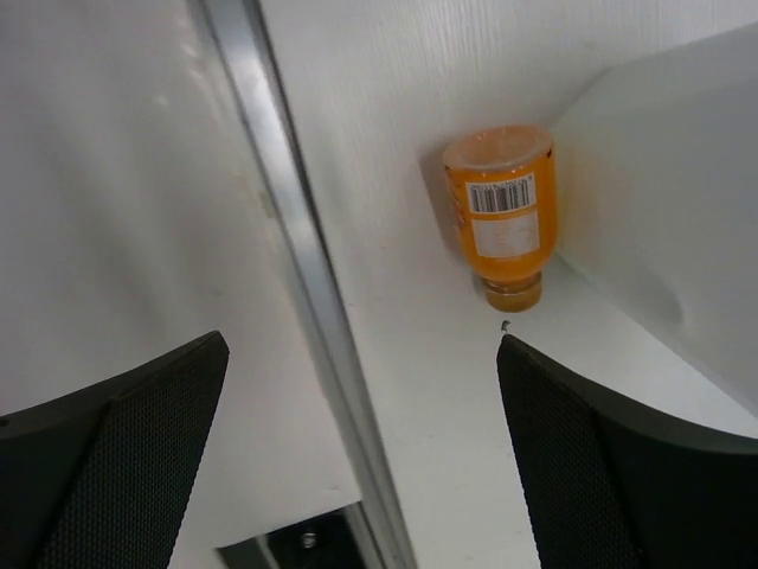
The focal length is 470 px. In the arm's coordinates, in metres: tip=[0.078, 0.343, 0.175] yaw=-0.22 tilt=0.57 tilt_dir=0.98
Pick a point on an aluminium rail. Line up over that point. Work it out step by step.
Aluminium rail: at (296, 273)
Spot straight below the gripper: (313, 228)
Offset right in the picture: about -0.013 m
Offset up in the picture: about -0.030 m
Picture right, in the arm's axes = (cos(yaw), sin(yaw)) = (cos(-0.22), sin(-0.22)) = (0.976, -0.218)
Picture up, in the arm's axes = (-sin(yaw), cos(yaw)) = (0.218, 0.976)
Move = offset right * picture right + offset up * picture up = -0.013 * (0.976, -0.218) + (-0.030) * (0.218, 0.976) = (-0.019, -0.026) m
New position = tip + move = (0.078, 0.343) + (-0.019, -0.026) = (0.059, 0.317) m
Distance to move = sqrt((-0.019)^2 + (-0.026)^2) = 0.032 m
Lined up to begin with (within 0.02 m)? 0.032 >= 0.02, so no
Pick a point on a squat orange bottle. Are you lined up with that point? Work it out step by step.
Squat orange bottle: at (503, 213)
Spot straight below the gripper: (313, 228)
Offset right in the picture: about 0.098 m
Offset up in the picture: about 0.018 m
Picture right, in the arm's axes = (cos(yaw), sin(yaw)) = (cos(-0.22), sin(-0.22)) = (0.976, -0.218)
Picture up, in the arm's axes = (-sin(yaw), cos(yaw)) = (0.218, 0.976)
Move = offset right * picture right + offset up * picture up = 0.098 * (0.976, -0.218) + 0.018 * (0.218, 0.976) = (0.100, -0.004) m
New position = tip + move = (0.078, 0.343) + (0.100, -0.004) = (0.178, 0.339) m
Distance to move = sqrt(0.100^2 + (-0.004)^2) = 0.100 m
Lined up (within 0.02 m)? 0.100 >= 0.02, so no
